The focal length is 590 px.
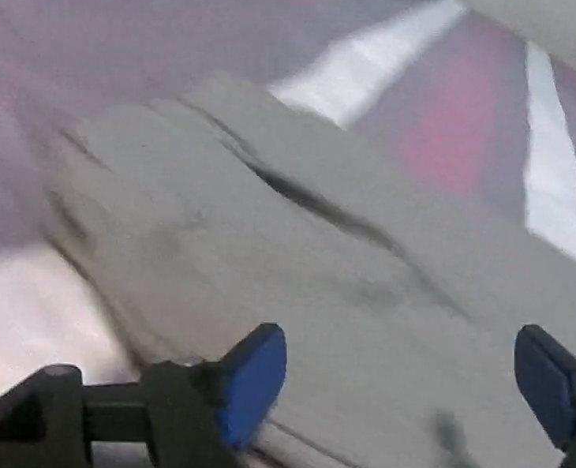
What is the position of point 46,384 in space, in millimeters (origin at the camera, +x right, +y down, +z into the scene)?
(-42, 26, 93)

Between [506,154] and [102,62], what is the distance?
0.338m

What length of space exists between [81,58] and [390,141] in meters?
0.215

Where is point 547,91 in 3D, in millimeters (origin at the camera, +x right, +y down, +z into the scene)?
(370, -204, 767)

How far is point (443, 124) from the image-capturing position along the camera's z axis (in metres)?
0.475

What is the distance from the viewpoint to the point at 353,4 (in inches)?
26.64

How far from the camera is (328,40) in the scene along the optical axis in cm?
52.3

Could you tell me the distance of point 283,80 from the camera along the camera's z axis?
40.9 centimetres

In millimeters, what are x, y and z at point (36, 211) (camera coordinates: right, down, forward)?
(-99, -7, 214)

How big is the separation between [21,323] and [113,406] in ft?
0.330

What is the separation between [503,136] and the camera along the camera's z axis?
0.511m

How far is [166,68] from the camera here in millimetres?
349

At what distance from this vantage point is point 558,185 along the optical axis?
1.535ft

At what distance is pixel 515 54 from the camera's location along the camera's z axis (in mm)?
921

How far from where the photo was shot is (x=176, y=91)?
1.099 feet
